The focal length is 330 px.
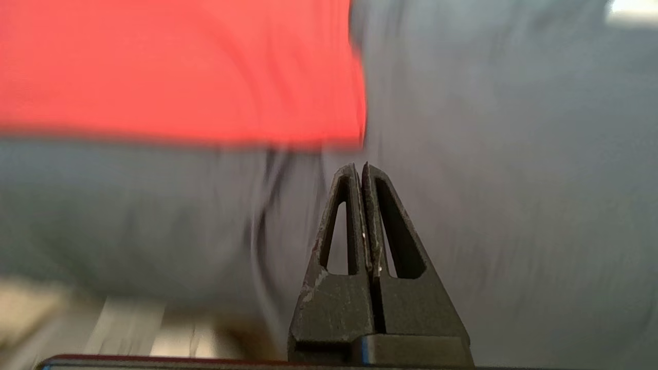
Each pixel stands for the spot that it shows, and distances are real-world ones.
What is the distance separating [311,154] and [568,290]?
22.2 cm

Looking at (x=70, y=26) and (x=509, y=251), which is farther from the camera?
(x=70, y=26)

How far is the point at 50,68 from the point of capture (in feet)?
1.118

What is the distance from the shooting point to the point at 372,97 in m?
0.300

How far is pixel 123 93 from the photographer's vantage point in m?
0.321

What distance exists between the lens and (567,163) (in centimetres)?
27.0

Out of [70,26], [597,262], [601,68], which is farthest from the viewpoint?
[70,26]

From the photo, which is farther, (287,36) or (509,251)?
(287,36)

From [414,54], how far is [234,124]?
7.63 inches

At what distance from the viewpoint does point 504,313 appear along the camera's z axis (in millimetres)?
246

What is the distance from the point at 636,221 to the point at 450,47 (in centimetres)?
22.5

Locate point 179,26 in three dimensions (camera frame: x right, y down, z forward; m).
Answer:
(-0.169, -0.179, 0.371)

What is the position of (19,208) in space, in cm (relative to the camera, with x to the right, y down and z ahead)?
(-25.9, 1.9, 27.5)

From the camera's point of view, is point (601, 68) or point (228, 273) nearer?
point (228, 273)

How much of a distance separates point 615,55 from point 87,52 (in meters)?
0.540

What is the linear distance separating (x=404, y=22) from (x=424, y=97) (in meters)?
0.130

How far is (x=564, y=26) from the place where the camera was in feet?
1.165

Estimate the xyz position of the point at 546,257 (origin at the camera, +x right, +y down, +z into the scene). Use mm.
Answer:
(166, 55, 252)

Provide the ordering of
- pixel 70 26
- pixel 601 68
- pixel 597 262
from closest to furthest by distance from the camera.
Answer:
1. pixel 597 262
2. pixel 601 68
3. pixel 70 26

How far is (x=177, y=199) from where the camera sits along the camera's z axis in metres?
0.274

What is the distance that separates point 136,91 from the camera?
321 millimetres

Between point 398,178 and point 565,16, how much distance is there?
0.954 ft

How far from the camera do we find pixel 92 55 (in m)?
0.348
